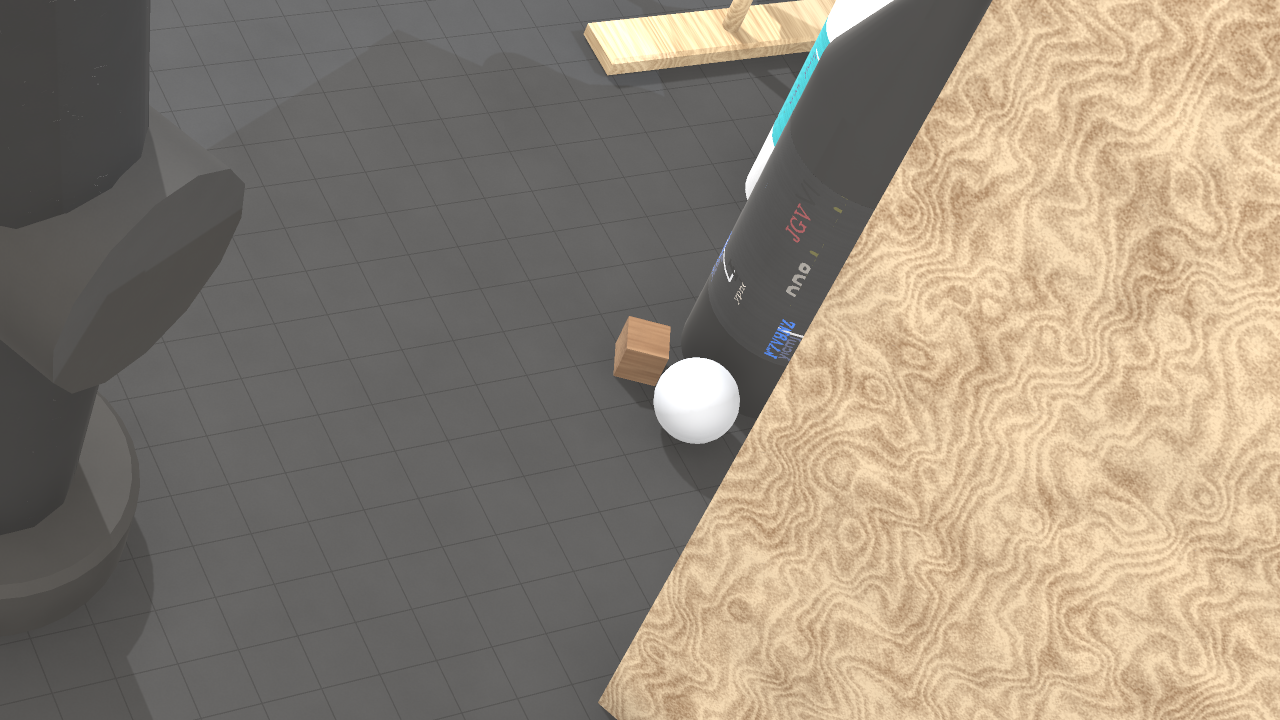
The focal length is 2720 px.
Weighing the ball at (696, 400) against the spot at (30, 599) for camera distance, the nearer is the spot at (30, 599).
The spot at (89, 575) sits 108.1 centimetres from the camera.
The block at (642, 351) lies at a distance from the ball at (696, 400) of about 4.3 centimetres.
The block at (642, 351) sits 126.1 centimetres from the camera.
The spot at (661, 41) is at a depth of 141.8 centimetres.
